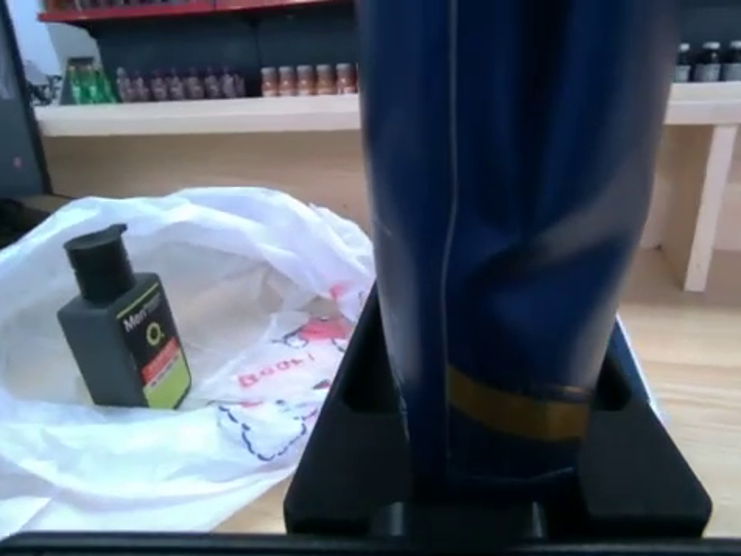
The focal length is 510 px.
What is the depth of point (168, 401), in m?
0.366
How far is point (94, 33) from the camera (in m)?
2.023
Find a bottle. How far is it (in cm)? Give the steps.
Location: (115, 320)
Endpoints: (87, 233), (144, 405)
Span in the image = sqrt((144 - 87)**2 + (405 - 233)**2) = 181 px
True span ~ 11.7 cm
Depth = focal length * true span / span in the image = 510 * 11.7 / 181 = 33.0 cm
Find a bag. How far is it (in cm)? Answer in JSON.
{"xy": [53, 461], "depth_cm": 27.6}
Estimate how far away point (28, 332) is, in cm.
33.2
